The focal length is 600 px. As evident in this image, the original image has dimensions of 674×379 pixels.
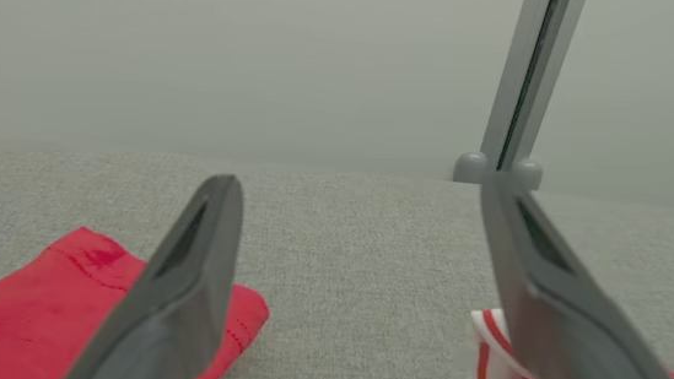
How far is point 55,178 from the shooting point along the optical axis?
35.4cm

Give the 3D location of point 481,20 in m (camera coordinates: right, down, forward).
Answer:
(0.160, -0.187, 0.644)

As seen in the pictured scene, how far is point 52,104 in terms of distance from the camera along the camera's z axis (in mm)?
687

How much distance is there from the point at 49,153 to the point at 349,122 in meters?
0.382

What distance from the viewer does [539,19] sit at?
649 mm

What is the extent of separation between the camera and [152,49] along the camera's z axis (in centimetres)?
65.6

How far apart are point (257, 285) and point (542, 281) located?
0.215 metres

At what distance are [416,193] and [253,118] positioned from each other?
13.71 inches

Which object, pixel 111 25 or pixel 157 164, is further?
pixel 111 25

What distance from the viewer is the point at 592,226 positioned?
1.261 ft

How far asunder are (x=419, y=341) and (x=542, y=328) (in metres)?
0.190

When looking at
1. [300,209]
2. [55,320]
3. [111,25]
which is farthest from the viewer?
[111,25]

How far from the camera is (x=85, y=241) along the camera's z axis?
258mm

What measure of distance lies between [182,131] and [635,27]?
532 millimetres

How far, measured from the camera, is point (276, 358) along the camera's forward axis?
244mm

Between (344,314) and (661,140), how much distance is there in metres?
0.612

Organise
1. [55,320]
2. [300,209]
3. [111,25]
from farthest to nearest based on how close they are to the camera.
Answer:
[111,25], [300,209], [55,320]

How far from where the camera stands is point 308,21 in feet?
2.107

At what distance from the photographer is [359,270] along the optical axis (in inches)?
11.90

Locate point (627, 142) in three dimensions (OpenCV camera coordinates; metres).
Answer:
(0.361, -0.057, 0.722)

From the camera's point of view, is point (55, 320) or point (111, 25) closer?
point (55, 320)

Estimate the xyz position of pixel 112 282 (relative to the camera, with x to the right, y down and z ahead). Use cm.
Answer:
(-8.9, 3.7, 24.6)
